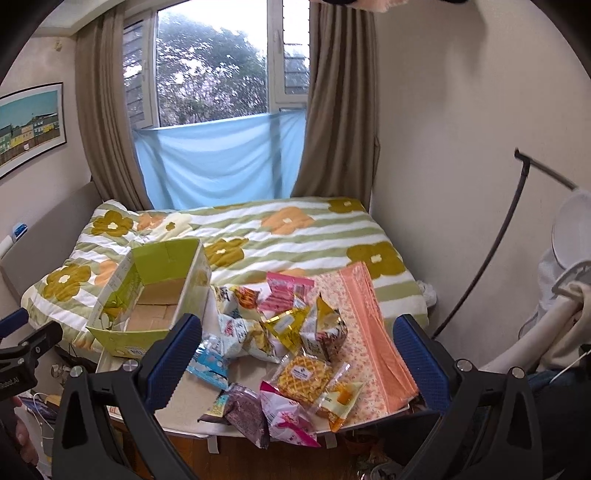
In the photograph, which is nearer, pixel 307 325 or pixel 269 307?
pixel 307 325

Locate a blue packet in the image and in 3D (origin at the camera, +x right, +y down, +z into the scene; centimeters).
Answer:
(208, 363), at (-15.7, 20.3, 35.0)

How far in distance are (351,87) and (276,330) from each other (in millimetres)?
1674

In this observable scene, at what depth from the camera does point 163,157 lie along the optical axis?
4.635 ft

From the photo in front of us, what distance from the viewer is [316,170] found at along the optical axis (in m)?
1.580

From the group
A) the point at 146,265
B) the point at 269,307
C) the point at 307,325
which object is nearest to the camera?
the point at 307,325

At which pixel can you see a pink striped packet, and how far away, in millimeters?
(286, 290), 497 millimeters

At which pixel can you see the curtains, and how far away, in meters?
(332, 110), 1.364 meters

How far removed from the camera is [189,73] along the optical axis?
3.837 feet

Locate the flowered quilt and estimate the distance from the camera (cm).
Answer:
(295, 236), 111.4 cm

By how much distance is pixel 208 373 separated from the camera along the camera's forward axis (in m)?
0.339

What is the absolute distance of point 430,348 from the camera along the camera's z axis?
82 mm

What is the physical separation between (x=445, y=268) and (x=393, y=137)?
0.888 m

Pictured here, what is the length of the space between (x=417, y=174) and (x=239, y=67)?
146.0 cm

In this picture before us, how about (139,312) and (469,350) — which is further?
(469,350)

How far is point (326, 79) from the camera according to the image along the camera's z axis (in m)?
1.239

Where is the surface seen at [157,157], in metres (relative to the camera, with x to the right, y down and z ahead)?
(-1.080, -0.728, 1.404)

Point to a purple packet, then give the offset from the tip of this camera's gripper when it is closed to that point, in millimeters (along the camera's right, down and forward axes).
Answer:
(245, 410), offset (-76, 202, 142)

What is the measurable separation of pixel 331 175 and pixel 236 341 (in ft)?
4.912

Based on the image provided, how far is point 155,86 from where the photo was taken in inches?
44.58

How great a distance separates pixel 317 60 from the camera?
1.169 metres

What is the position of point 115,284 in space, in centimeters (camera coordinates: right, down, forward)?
(-48.2, 8.9, 45.5)

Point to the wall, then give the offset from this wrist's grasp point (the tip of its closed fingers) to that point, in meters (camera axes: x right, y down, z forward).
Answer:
(443, 147), offset (0.692, -0.523, 0.686)
